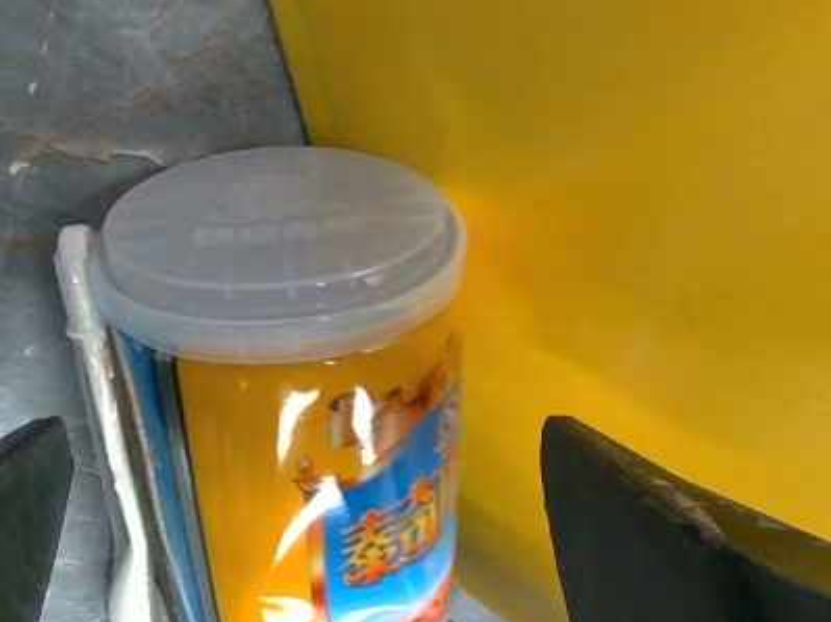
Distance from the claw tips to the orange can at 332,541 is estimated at 20 millimetres.
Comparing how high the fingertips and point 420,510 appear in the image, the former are higher.
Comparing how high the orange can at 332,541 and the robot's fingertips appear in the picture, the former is lower.
